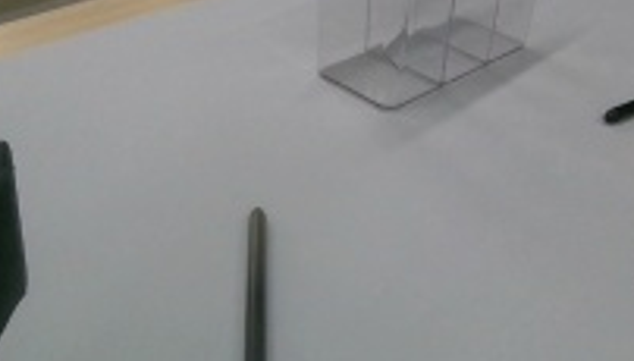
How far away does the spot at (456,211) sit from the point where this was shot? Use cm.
29.6 centimetres
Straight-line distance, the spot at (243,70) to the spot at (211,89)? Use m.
0.028 metres
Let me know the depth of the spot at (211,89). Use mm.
373 millimetres
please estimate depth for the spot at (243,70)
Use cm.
39.2 centimetres
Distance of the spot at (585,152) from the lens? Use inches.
13.2 inches
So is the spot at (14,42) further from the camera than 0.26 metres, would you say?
yes
